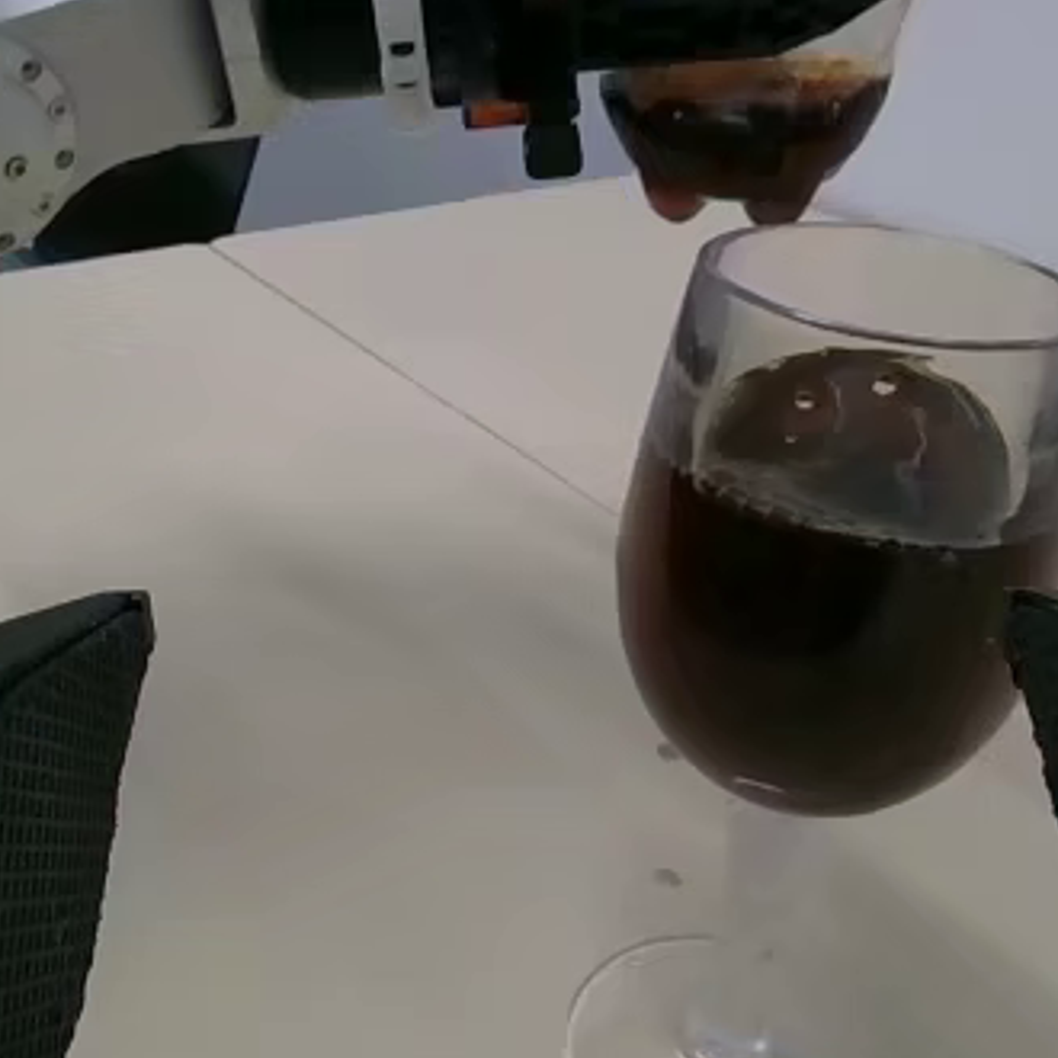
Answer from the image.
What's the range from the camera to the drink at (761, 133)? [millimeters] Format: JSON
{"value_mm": 288}
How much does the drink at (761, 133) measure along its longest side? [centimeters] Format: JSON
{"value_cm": 5.6}
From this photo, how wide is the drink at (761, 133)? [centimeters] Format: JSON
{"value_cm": 3.3}
